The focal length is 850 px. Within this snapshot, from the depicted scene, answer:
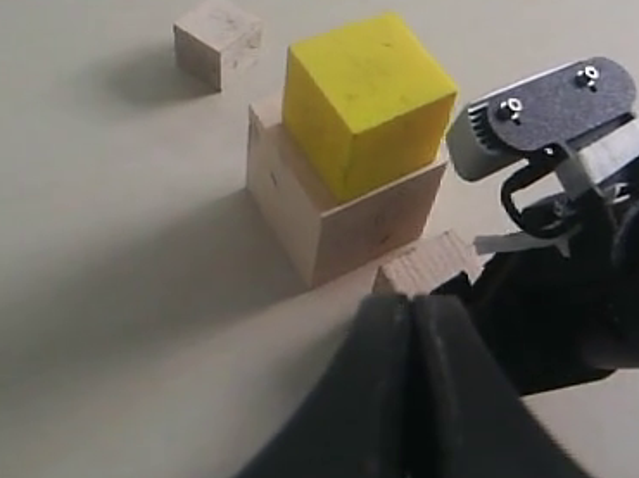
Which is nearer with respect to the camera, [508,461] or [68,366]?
[508,461]

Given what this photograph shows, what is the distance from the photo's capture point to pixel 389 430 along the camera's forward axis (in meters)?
0.085

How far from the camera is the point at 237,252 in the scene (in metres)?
0.499

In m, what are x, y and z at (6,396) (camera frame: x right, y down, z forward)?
(-0.151, 0.074, 0.449)

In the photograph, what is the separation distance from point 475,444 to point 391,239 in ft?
1.349

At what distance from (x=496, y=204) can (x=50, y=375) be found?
0.884 feet

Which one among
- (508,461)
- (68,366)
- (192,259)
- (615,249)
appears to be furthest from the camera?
(192,259)

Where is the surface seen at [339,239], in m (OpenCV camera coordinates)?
(0.011, 0.000, 0.456)

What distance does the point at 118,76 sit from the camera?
1.841 ft

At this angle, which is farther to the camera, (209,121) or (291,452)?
(209,121)

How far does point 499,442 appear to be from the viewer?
0.266ft

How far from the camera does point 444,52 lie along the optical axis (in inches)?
23.51

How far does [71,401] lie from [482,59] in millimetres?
348

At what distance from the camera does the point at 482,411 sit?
3.42 inches

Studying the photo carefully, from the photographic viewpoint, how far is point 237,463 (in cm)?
43.9

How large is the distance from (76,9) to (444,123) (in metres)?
0.303

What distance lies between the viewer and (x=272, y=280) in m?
0.491

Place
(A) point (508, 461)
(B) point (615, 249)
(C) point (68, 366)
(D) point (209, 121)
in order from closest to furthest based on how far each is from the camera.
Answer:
(A) point (508, 461), (B) point (615, 249), (C) point (68, 366), (D) point (209, 121)

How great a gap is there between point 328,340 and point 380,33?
0.556ft

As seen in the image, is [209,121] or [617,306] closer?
[617,306]

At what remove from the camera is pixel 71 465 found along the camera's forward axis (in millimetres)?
434

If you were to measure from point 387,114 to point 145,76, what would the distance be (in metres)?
0.233

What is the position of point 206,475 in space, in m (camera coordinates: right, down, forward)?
(-0.053, 0.111, 0.435)
